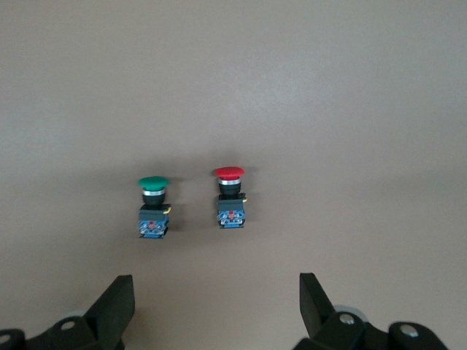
Question: How far am I from the red button at pixel <228, 197>, measured at the fingertips?
Answer: about 21.4 cm

Question: how far to strafe and how far to raise or lower to aim at the green button at pixel <152, 203>
Answer: left 9.5 cm / up 0.1 cm

Question: Still short of the green button at pixel <152, 203> after the jaws advance 10 cm straight ahead? Write 1 for yes and 0 for no.
Answer: 1

